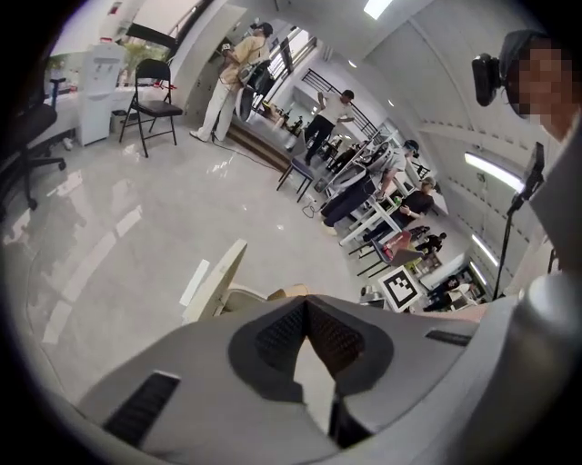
the surface at x=339, y=241 z distance from camera (centimetres):
181
the surface at x=400, y=232 z distance from camera (centimetres):
161
depth of the surface at x=307, y=211 (centimetres):
180
viewer distance to the surface at x=344, y=221 (centimetres):
250
distance from camera to the surface at x=249, y=147 (centimetres):
191
point-to-point distance the surface at x=344, y=221–the surface at x=249, y=147 (centimetres):
207
